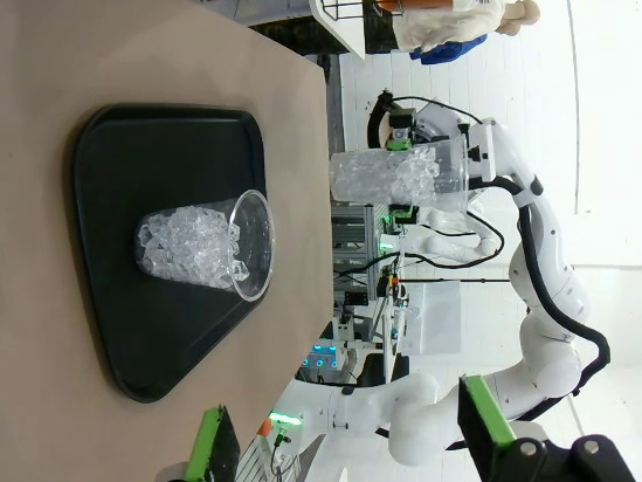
The camera is separated from point <84, 470> by 28.1 cm.
In this image, the depth of point <137, 138> is roughly 35.0 cm.
The direct distance between point <571, 221> and point <73, 291> works out to 383.5 cm.
The camera is separated from point <73, 291> by 28.9 cm.
Measured from the camera, the farther of point <496, 13> and point <571, 221> is point <571, 221>.
The straight-line distance between point <496, 13> and point <137, 138> is 224.4 cm.
